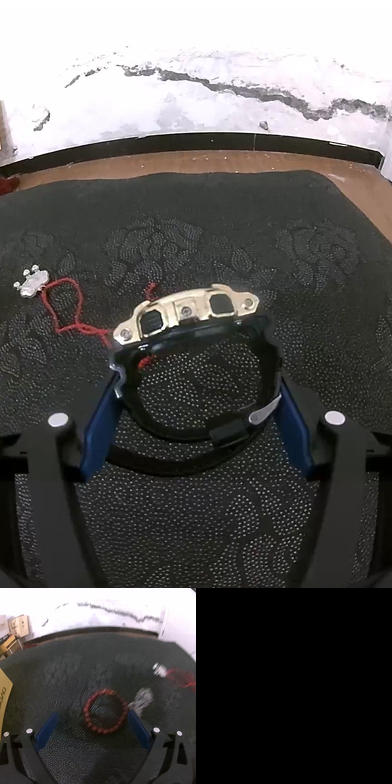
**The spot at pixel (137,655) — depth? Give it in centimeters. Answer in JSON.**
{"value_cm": 21.2}

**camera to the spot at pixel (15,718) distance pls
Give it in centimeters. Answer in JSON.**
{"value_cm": 11.2}

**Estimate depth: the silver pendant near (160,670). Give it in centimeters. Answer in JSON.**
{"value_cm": 17.9}

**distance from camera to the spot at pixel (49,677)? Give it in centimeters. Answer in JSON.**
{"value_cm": 16.6}

